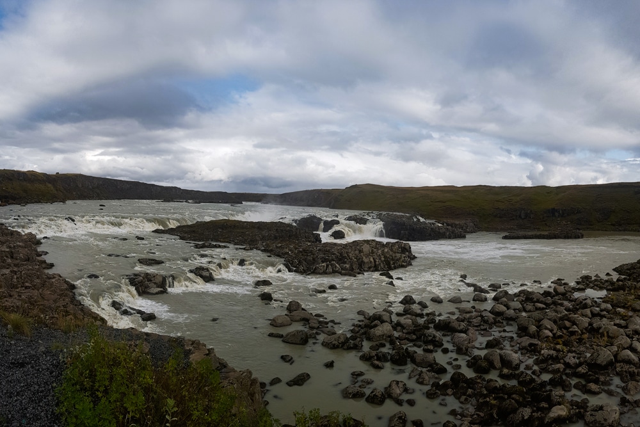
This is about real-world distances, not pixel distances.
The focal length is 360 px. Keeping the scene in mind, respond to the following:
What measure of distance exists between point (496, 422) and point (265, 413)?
7.42m

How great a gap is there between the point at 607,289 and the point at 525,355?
693 inches

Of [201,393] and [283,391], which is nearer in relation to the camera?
[201,393]

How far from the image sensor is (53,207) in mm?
75250

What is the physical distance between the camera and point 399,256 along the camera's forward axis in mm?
38812

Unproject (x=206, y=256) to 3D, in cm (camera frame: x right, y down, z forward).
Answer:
(-1111, 419, 3531)

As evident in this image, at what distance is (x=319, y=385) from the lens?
13.3m

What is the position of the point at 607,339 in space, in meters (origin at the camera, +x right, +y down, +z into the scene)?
(13.20, 5.78, 16.56)

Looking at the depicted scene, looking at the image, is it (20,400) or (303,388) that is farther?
(303,388)

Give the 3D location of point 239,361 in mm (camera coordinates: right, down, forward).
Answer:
(-3397, 6204, 15148)

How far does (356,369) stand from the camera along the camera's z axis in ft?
48.0

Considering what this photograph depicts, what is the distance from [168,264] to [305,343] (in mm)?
18904

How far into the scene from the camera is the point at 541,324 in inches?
719

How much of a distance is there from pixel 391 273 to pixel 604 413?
78.1 feet

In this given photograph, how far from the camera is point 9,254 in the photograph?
2602cm

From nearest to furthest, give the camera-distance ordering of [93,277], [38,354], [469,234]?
[38,354]
[93,277]
[469,234]

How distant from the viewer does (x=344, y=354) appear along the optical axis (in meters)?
16.1

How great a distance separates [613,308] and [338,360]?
59.2 feet

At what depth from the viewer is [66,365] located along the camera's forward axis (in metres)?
8.59

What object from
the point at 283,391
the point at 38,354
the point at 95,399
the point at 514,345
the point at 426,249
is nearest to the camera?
the point at 95,399

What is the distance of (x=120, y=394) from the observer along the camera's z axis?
21.8 feet

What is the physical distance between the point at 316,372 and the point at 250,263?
69.1 feet

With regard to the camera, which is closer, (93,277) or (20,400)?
(20,400)
